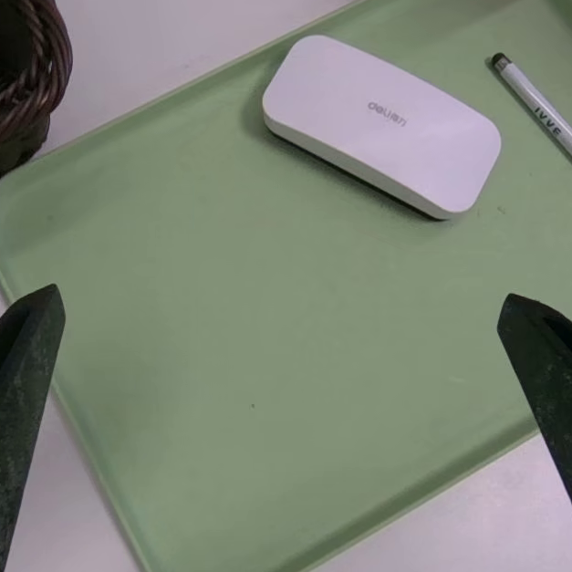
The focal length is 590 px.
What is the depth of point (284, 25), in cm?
36.5
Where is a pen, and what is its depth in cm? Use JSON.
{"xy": [524, 89], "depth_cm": 34.7}
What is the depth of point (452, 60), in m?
0.357
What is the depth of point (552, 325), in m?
0.105
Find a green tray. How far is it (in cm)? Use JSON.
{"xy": [289, 393], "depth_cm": 32.1}
